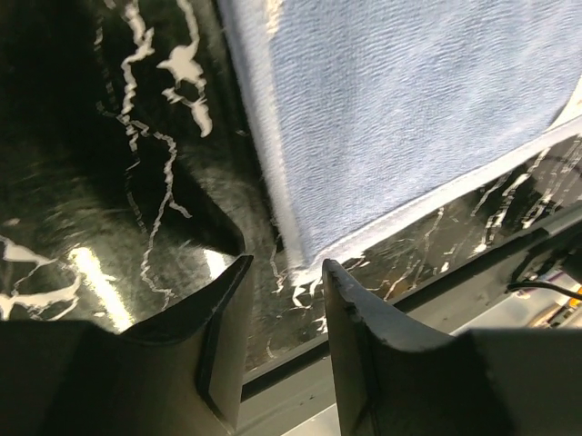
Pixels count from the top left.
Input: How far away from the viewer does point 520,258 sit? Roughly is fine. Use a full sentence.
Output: The camera is separated from point 520,258 by 372 millimetres.
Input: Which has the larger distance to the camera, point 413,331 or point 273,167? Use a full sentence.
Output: From the camera's viewpoint, the farther of point 413,331 and point 273,167 is point 273,167.
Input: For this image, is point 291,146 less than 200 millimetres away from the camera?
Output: Yes
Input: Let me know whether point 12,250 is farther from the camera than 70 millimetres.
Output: Yes
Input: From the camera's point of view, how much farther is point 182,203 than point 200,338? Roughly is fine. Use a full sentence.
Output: Relative to the camera, point 182,203 is deeper than point 200,338 by 52 millimetres.
